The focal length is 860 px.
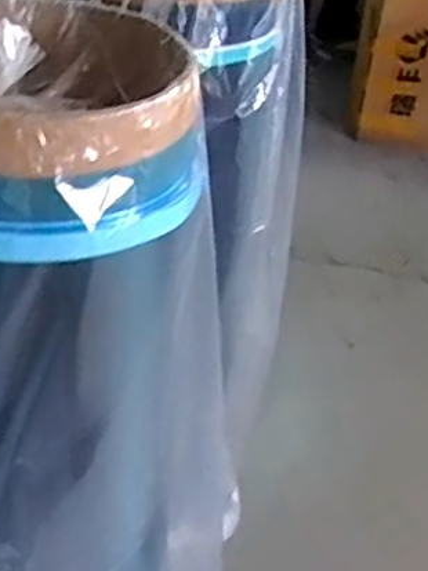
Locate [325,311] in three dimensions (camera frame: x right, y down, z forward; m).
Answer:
(0.281, 0.063, 2.222)

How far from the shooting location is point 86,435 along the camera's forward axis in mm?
974

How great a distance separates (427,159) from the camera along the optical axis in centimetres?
285.2

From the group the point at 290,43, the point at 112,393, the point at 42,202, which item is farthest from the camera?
the point at 290,43

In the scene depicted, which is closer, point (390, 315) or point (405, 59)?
point (390, 315)

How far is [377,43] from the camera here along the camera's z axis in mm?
2710

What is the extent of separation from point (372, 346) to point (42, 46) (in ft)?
4.996

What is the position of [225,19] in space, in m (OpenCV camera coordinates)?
(0.014, -0.323, 1.037)

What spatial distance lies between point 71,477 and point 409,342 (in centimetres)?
138.4

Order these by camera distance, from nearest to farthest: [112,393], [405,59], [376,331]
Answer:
[112,393], [376,331], [405,59]

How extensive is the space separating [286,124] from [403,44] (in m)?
1.592

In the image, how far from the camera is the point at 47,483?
37.87 inches

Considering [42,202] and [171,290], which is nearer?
[42,202]

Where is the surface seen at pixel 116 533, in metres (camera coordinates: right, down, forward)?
(-0.125, 0.315, 1.115)

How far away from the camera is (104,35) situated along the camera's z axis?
0.871m

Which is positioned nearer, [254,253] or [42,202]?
[42,202]

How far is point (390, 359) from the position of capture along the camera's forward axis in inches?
86.41

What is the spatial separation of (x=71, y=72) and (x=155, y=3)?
0.222m

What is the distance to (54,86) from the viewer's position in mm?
839

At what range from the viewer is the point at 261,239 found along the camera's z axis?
125.2 cm

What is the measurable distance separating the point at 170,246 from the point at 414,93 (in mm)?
2059

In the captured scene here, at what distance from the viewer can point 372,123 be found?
2876mm

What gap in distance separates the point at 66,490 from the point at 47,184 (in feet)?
1.464
